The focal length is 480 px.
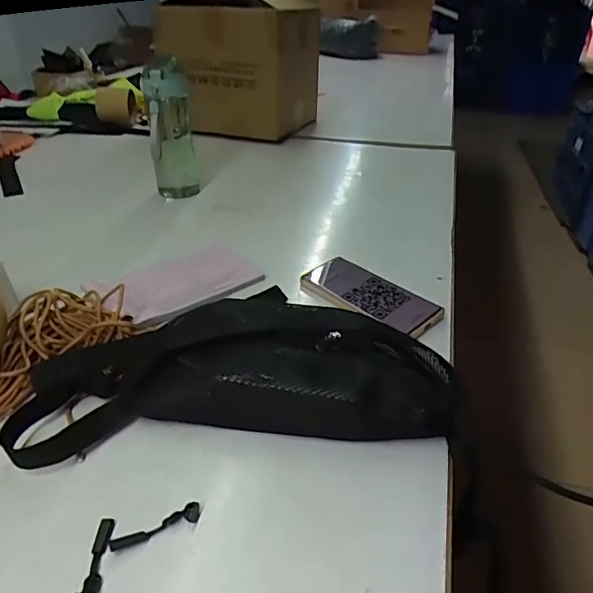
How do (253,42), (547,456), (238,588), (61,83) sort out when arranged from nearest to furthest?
(238,588) < (253,42) < (61,83) < (547,456)

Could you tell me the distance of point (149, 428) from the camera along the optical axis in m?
0.410

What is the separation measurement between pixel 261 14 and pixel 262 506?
79.5cm

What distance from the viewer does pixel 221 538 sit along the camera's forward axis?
339 millimetres

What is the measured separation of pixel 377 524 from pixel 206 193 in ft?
2.104

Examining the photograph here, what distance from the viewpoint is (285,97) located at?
3.169ft

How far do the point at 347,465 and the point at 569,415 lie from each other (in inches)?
67.36

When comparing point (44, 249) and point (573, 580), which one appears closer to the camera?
point (44, 249)

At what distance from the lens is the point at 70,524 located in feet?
1.121

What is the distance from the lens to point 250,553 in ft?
1.086

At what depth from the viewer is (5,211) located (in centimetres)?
76.3

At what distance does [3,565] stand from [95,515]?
6.0 centimetres

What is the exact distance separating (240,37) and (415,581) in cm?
89.7

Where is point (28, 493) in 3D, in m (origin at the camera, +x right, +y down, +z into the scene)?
(-0.203, 0.150, 0.363)

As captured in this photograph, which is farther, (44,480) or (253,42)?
(253,42)

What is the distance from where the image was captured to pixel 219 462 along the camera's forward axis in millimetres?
384

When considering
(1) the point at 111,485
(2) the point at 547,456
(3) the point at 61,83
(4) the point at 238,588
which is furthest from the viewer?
(2) the point at 547,456

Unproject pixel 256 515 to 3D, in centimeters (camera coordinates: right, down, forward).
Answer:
(-2.9, 16.1, 35.2)

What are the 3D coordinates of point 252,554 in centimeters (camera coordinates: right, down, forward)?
(-3.0, 17.8, 33.1)

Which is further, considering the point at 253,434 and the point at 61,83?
the point at 61,83

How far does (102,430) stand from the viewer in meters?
0.402

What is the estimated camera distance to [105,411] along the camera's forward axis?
0.408 metres

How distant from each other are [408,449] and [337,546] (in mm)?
100
